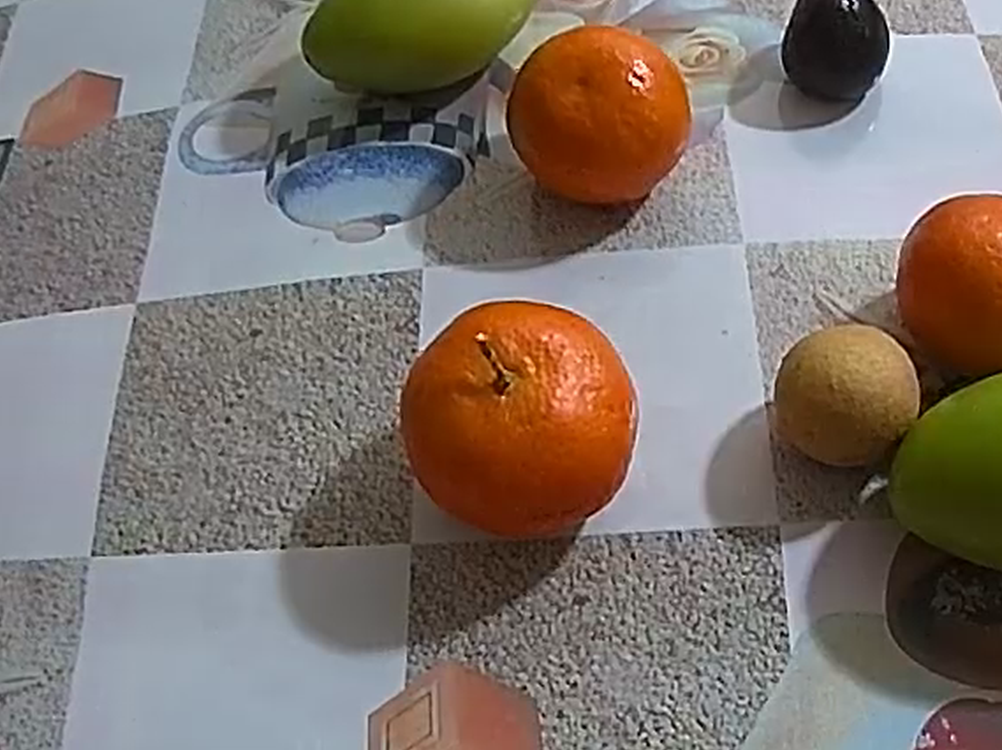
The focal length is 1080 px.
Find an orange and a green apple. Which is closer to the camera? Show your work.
Orange: at (518, 414), depth ≈ 17.1 cm
Green apple: at (430, 2), depth ≈ 21.8 cm
Compare the depths: 17.1 < 21.8
Closer to the camera: orange
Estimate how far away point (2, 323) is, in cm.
24.4
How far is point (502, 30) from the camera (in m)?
0.228
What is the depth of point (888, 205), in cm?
21.1
